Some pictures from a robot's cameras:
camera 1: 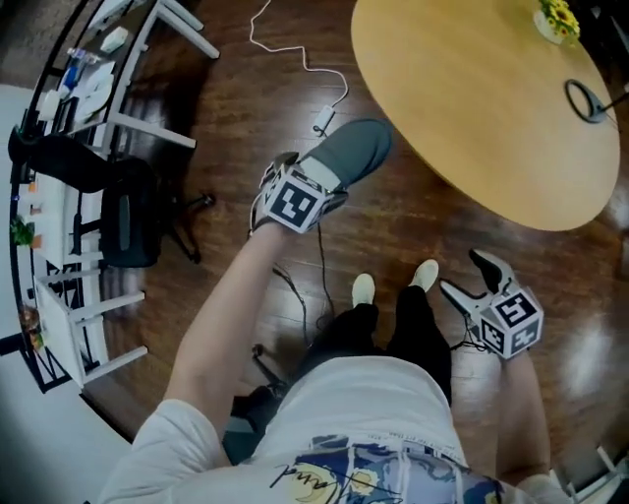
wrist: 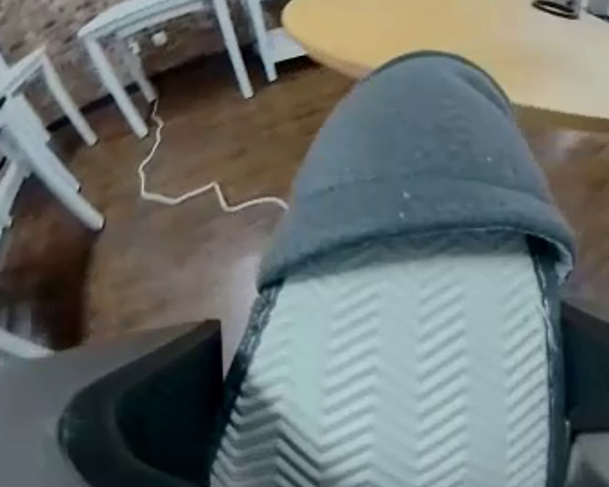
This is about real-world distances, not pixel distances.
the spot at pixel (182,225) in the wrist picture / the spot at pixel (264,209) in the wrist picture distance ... 0.41 metres.
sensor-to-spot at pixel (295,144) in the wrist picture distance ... 1.44 metres.
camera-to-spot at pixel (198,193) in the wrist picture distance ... 1.38 metres.
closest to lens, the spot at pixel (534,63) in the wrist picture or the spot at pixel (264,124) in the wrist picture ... The spot at pixel (534,63) in the wrist picture.
